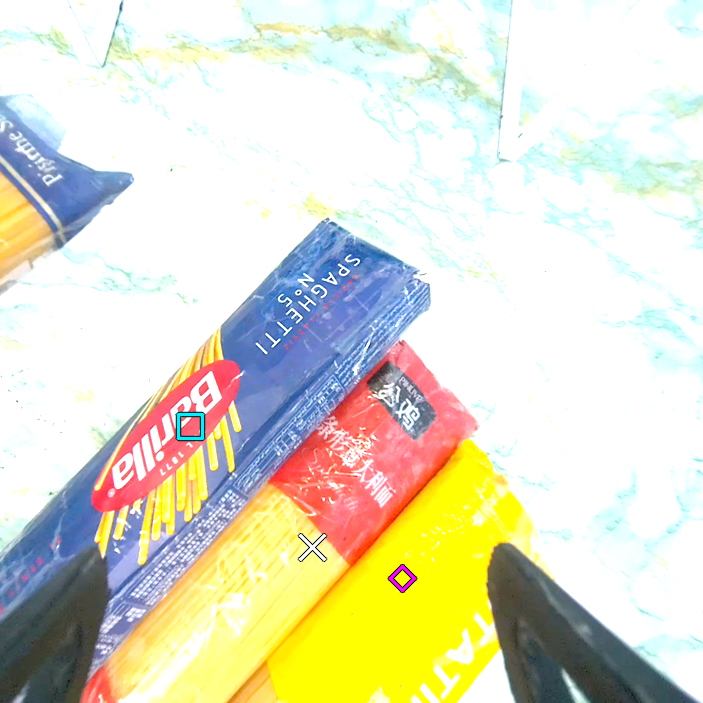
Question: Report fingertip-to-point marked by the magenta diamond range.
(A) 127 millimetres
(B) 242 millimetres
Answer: (A)

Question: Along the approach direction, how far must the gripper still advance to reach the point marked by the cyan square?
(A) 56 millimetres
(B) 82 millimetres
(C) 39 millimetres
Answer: (B)

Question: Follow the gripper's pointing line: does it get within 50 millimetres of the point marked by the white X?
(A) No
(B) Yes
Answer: (A)

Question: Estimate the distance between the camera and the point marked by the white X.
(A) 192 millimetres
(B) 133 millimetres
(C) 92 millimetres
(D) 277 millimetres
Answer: (A)

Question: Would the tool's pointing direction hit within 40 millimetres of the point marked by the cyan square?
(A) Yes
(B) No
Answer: (B)

